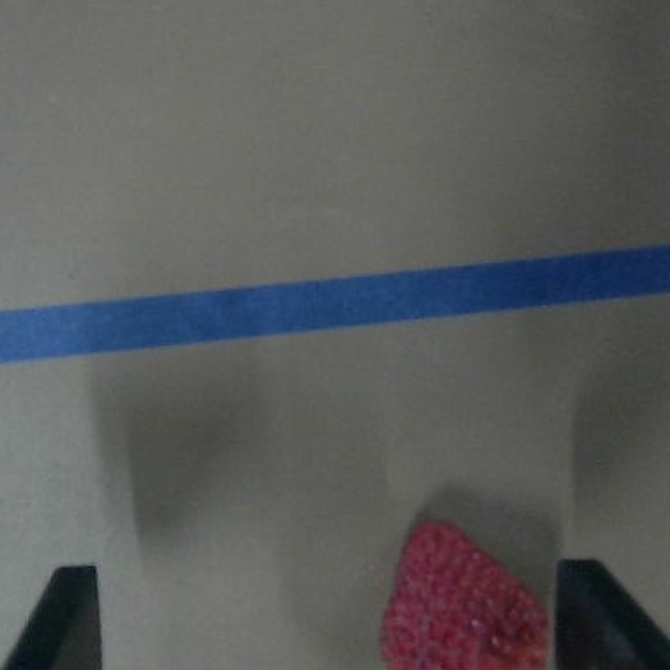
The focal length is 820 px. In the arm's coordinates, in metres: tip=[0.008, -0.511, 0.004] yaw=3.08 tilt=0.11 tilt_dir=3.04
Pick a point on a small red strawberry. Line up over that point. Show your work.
Small red strawberry: pixel (462, 625)
Spot straight below the gripper: (313, 565)
Gap right in the picture ≈ 0.024 m
Gap up in the picture ≈ -0.003 m
Picture right, in the arm's axes = (cos(yaw), sin(yaw)) = (cos(3.08), sin(3.08)) = (-0.998, 0.062)
Picture up, in the arm's axes = (-sin(yaw), cos(yaw)) = (-0.062, -0.998)
Move = gap right · picture right + gap up · picture up = 0.024 · (-0.998, 0.062) + (-0.003) · (-0.062, -0.998) = (-0.024, 0.004) m
New position = tip + move = (0.008, -0.511) + (-0.024, 0.004) = (-0.016, -0.507) m
Distance to move = √((-0.024)² + 0.004²) = 0.024 m
Lined up to begin with (within 0.02 m)? 0.024 ≥ 0.02, so no
